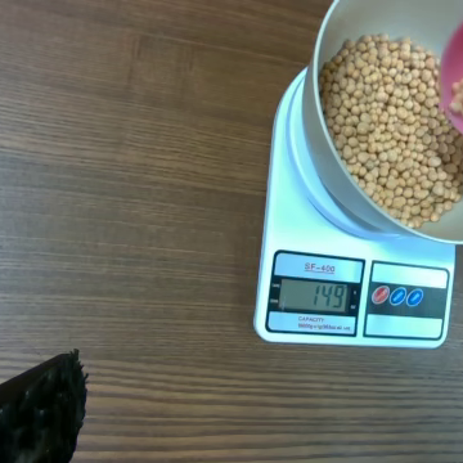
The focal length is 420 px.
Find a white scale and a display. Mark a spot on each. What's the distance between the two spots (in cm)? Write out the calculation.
White scale: at (354, 281), depth ≈ 29.6 cm
Display: at (319, 296), depth ≈ 28.8 cm
Gap in the image plane ≈ 2.7 cm
Depth gap = 29.6 − 28.8 = 0.8 cm
Straight-line distance = √(gap in the image plane² + depth gap²) = √(2.7² + 0.8²) = 2.8 cm
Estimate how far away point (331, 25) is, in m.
0.232
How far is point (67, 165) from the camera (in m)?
0.266
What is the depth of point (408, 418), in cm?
31.9
